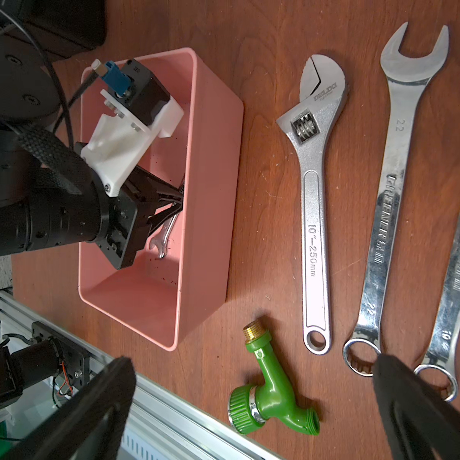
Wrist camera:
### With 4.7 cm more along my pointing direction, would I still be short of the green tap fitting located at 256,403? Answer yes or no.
yes

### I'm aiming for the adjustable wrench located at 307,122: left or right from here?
right

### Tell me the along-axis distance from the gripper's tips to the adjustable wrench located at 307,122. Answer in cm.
17.2 cm

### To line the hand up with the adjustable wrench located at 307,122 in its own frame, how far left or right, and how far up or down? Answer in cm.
right by 4.0 cm, up by 6.5 cm

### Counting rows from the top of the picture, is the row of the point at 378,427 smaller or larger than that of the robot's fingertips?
larger

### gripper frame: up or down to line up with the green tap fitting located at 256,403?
down

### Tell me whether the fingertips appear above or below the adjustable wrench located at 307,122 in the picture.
below

